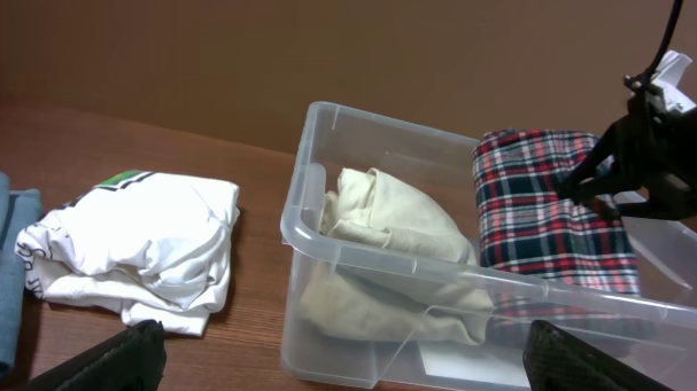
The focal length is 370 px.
The forward distance from the fingertips along the approach axis to the white garment near (123, 252) is sixteen centimetres.
The left/right displacement of the white garment near (123, 252) relative to the tool tip is seventeen centimetres left.
The horizontal offset in the image from the tool tip to the plaid garment near (549, 240) is eighteen centimetres right.
Along where the gripper points, the separation between its tips and the blue garment near (4, 276) is thirteen centimetres.
The plaid garment near (549, 240) lies ahead of the gripper tips, along the gripper axis, by twenty-one centimetres.
Aligning the TCP with the blue garment near (4, 276) requires a shift to the left.
The forward offset of the container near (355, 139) from the gripper's fingertips along the gripper's axis is thirty-five centimetres.
